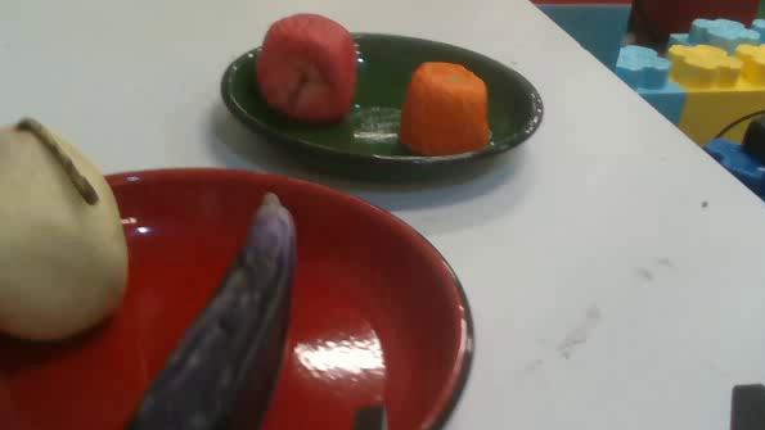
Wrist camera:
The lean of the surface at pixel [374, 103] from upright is 85 deg.
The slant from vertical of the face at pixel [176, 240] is 70 deg.
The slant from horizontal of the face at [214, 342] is 7 deg.
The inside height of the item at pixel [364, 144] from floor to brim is 31 millimetres.
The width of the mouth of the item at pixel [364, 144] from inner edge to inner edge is 204 millimetres.
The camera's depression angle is 31 deg.
